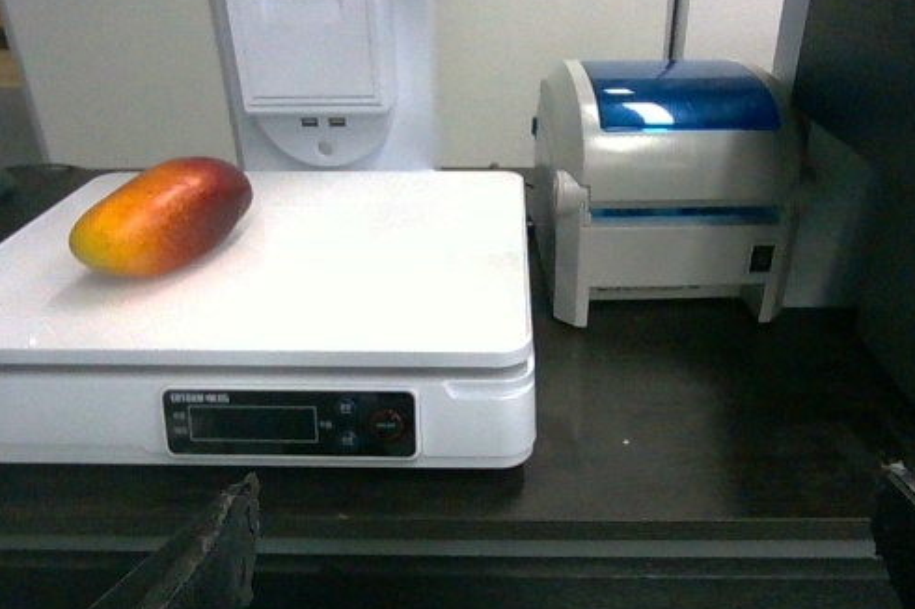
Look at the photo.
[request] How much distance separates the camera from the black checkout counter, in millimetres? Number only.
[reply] 465
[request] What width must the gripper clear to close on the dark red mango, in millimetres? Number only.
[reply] 59
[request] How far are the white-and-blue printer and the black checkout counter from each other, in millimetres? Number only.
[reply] 173
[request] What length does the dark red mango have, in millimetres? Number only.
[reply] 109
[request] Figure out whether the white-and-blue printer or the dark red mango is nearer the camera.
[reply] dark red mango
